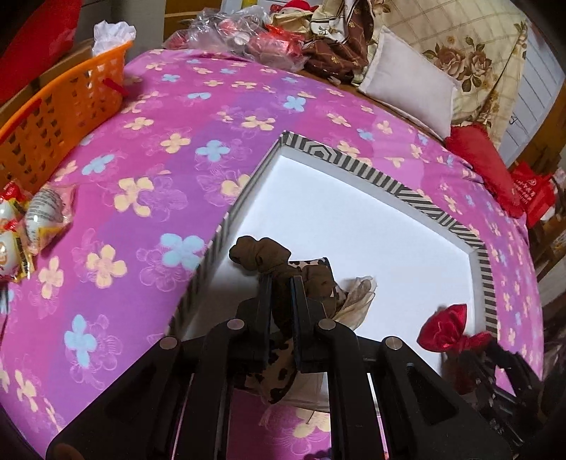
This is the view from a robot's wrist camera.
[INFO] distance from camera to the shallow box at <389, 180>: 8.6 inches
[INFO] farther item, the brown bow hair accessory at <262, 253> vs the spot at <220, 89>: The spot at <220, 89>
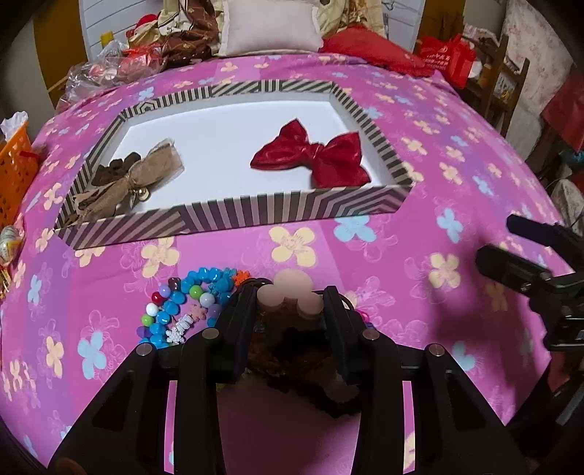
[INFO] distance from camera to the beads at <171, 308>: 5.0 inches
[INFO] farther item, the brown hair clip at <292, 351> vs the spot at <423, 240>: The spot at <423, 240>
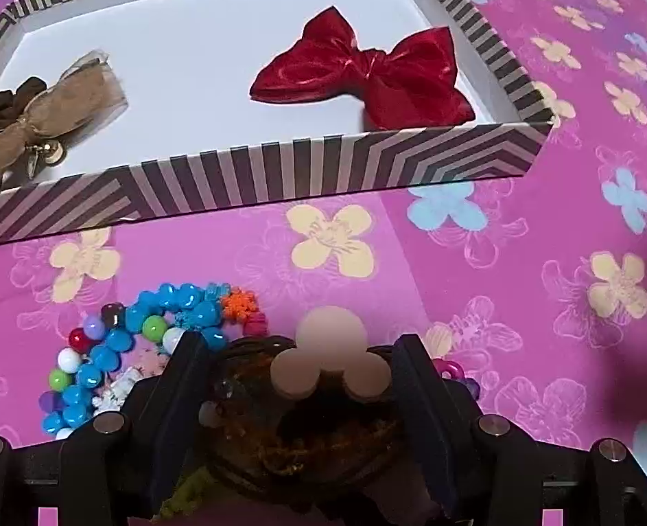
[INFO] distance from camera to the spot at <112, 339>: 5.3 inches
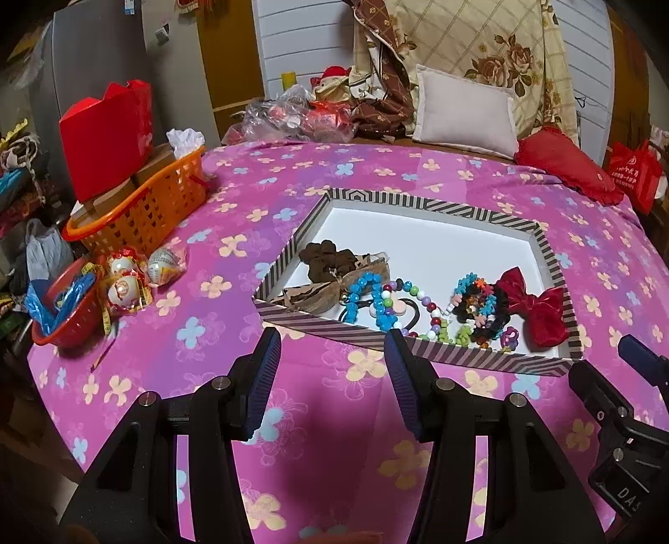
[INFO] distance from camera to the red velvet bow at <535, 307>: 8.0 inches
